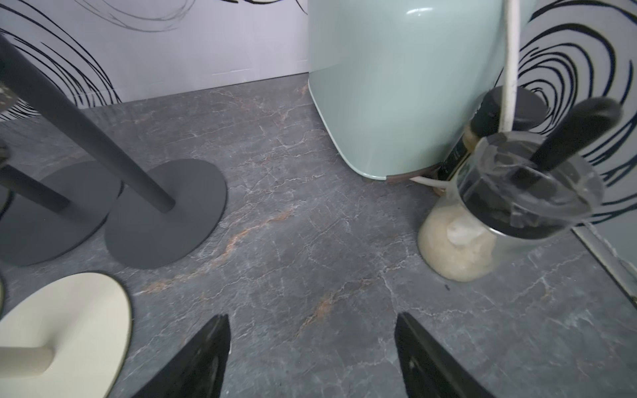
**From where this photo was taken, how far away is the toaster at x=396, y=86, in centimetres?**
Approximately 16.9 centimetres

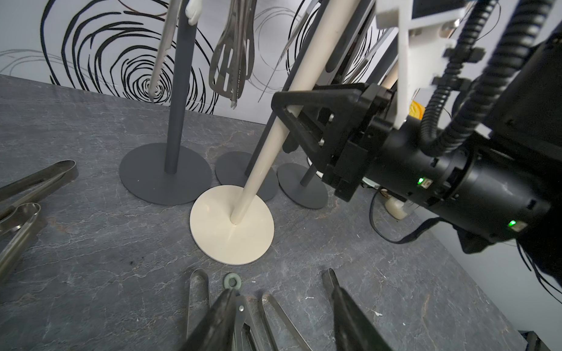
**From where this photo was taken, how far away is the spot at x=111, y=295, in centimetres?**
Approximately 21.7 centimetres

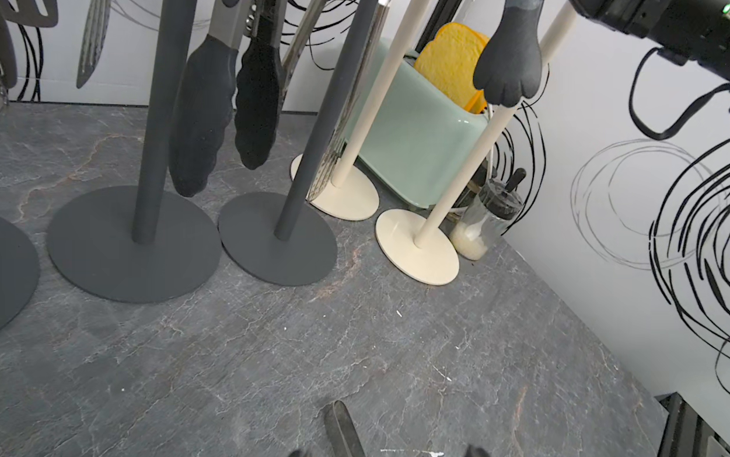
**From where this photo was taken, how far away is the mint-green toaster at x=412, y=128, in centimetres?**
Approximately 57.7 centimetres

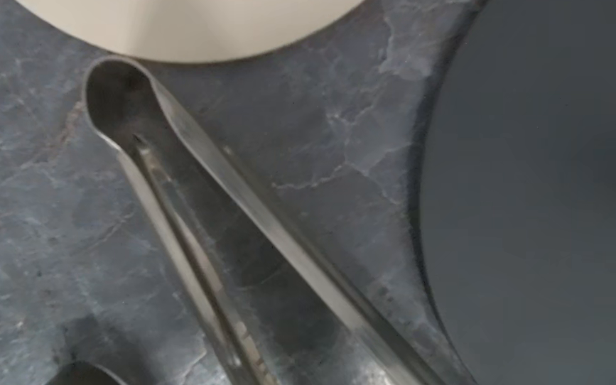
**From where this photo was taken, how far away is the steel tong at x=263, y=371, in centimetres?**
Approximately 12.6 centimetres

